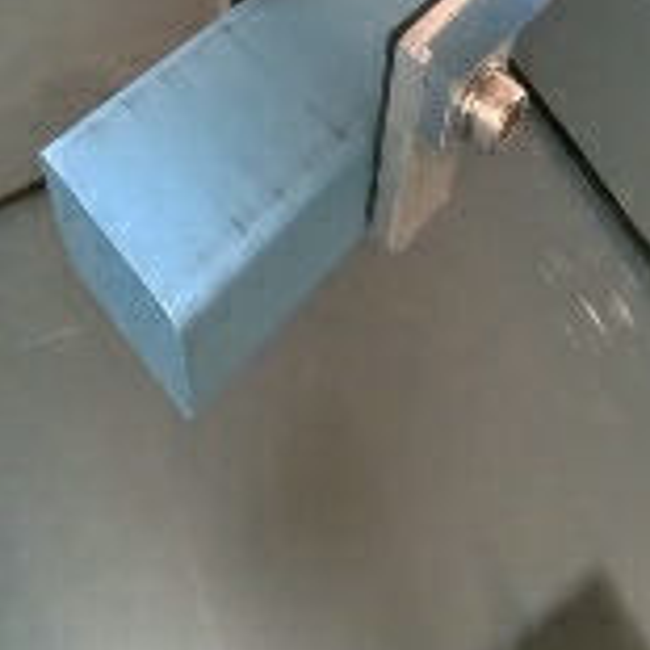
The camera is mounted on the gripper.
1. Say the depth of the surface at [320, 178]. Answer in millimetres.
125 mm
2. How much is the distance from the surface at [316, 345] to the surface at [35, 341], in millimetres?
134 mm
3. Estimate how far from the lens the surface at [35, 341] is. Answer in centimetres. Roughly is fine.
31 cm
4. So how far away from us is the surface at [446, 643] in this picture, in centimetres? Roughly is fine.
27 cm
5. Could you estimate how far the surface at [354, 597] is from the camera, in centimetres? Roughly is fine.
27 cm
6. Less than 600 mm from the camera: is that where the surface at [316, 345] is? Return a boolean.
True
